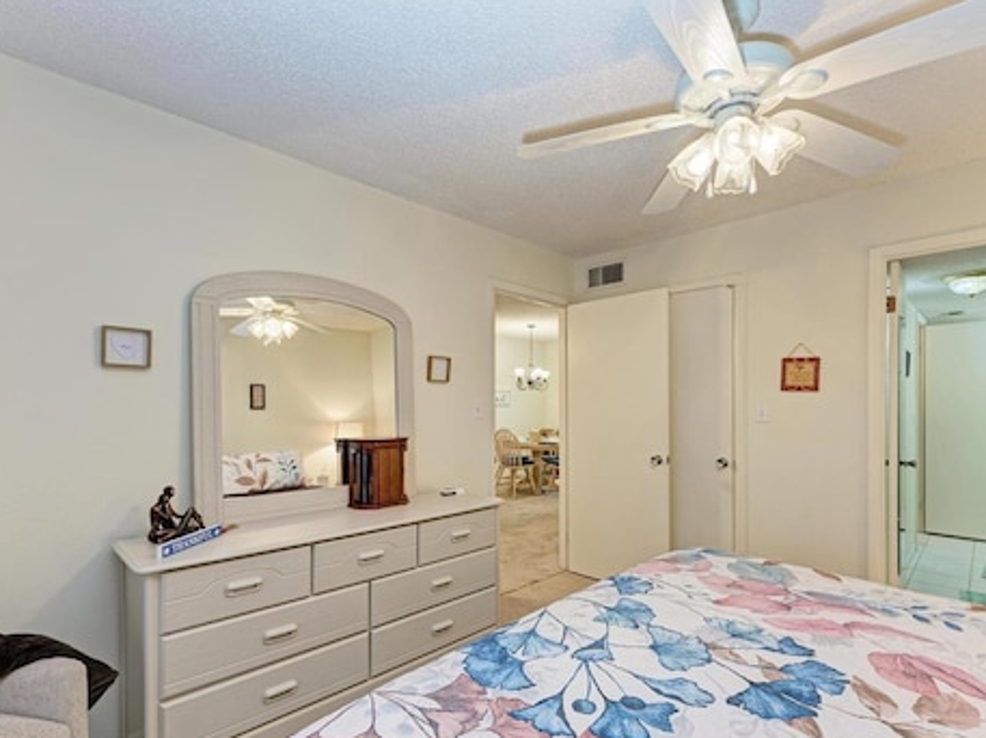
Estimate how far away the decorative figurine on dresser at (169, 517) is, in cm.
183.3
